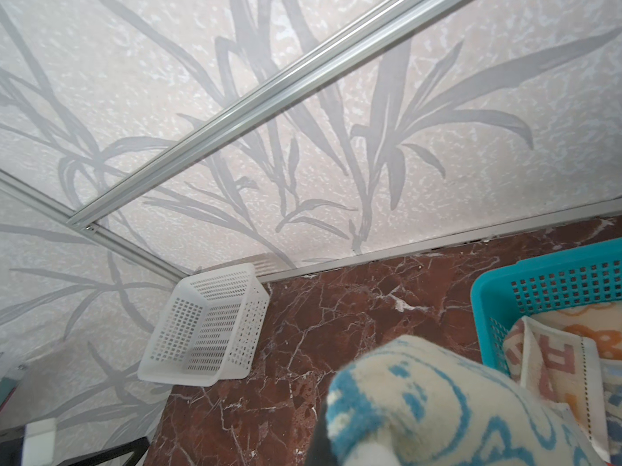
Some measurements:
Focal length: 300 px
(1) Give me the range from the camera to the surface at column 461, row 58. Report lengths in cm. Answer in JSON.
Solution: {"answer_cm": 34.5}
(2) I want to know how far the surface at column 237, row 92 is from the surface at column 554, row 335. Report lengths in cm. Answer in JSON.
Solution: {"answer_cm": 52.2}
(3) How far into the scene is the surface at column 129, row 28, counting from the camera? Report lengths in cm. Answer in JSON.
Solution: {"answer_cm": 41.5}
